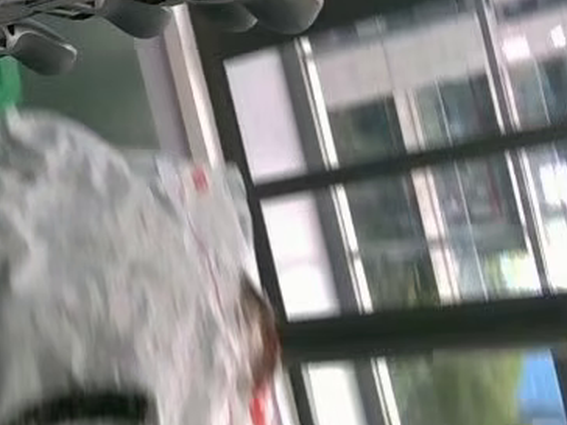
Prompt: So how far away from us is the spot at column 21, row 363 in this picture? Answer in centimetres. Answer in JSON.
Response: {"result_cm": 37.2}

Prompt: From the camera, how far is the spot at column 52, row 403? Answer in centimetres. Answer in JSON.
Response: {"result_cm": 38.2}

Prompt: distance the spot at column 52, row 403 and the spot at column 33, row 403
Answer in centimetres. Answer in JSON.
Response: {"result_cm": 1.2}

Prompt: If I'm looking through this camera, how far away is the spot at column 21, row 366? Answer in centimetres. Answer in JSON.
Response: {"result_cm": 37.2}

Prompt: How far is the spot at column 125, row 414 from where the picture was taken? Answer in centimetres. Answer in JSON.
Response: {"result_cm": 41.1}

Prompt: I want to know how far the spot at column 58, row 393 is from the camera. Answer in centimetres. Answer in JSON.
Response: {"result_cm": 38.4}

